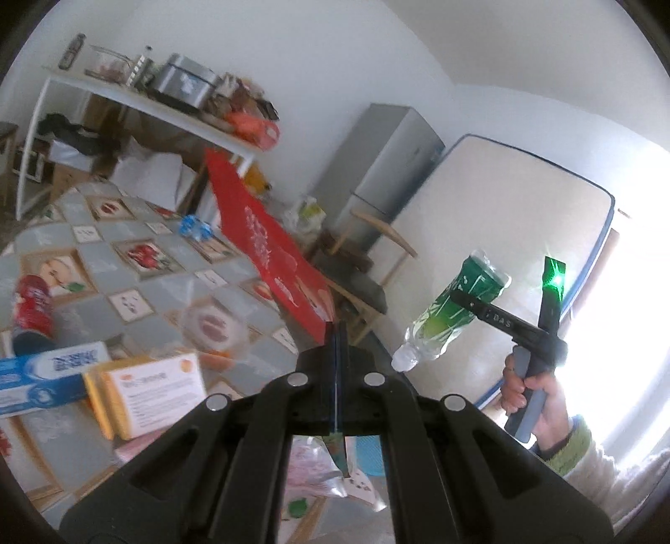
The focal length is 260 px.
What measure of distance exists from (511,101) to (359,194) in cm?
209.1

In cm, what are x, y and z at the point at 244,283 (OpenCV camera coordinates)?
(-20.9, 4.0, 56.1)

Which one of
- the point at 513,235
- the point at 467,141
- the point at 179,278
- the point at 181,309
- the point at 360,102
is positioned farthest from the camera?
the point at 360,102

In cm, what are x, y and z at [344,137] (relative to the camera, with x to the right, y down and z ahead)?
(7.2, -125.6, 228.6)

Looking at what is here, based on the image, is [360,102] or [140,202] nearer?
[140,202]

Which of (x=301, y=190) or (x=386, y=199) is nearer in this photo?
(x=386, y=199)

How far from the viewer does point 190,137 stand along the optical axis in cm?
148.6

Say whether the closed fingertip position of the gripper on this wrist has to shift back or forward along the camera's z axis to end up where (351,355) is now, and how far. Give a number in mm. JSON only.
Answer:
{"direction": "back", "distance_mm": 31}

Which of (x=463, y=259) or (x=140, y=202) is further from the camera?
(x=463, y=259)

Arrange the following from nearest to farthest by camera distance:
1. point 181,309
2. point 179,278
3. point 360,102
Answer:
1. point 181,309
2. point 179,278
3. point 360,102

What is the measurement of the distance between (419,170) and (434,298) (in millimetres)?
1180

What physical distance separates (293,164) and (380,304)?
5.363ft

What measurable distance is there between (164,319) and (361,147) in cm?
212.3

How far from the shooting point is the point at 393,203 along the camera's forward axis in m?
2.17

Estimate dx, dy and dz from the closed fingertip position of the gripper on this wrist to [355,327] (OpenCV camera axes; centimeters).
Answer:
(13.4, 40.3, 167.2)

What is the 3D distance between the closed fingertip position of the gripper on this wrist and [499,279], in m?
0.26

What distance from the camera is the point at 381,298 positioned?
4.317 ft

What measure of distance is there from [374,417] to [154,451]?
0.07m

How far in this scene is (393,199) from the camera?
2160 millimetres

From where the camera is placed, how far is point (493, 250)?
142.7 centimetres

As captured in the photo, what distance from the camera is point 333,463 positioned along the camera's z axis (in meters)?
0.27

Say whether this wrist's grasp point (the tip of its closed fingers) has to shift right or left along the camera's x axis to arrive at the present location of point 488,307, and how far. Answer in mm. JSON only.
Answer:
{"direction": "right", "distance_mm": 169}

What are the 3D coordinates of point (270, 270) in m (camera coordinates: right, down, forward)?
(-0.039, 0.002, 0.147)

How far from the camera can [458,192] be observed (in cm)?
176.1

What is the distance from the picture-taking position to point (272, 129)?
1058 millimetres

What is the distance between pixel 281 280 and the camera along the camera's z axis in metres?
0.15

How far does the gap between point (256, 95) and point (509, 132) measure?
2420mm
